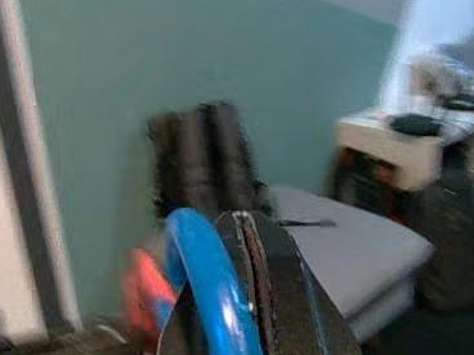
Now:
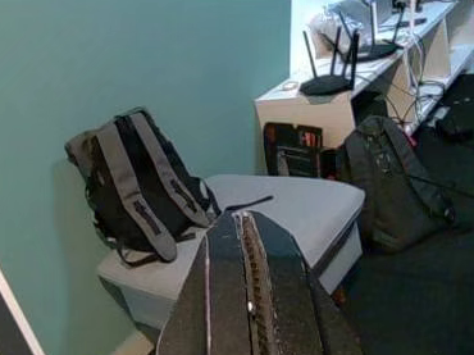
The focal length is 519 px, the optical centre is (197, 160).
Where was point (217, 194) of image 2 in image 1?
[279, 205]
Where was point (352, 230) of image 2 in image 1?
[407, 280]
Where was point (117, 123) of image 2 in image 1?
[201, 111]
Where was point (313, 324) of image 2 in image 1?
on the gripper
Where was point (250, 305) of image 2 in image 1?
on the gripper
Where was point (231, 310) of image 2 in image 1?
on the gripper
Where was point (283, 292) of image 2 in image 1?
on the gripper
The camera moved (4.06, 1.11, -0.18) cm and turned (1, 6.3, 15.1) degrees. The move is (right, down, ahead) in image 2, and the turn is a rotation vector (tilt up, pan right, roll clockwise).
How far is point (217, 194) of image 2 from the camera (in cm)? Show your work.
In image 1: (279, 205)
Lens distortion: small
Corrected for the turn = (279, 205) rotated by (-1, -6.3, -15.1) degrees = (232, 198)
Disparity in x = 232 − 217 = 15 px
Pixels from centre = 232 − 197 = 35 px
Depth = (focal length × move right − pixels from centre × move ahead) / disparity = (519 × 4.06 − 35 × (-0.18)) / 15 = (2107.14 − (-6.3)) / 15 = 2113.44 / 15 = 140.9 cm
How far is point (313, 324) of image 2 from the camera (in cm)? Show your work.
In image 1: it moves with the camera, so can't triangulate
Depth by eye ≈ 7.4 cm
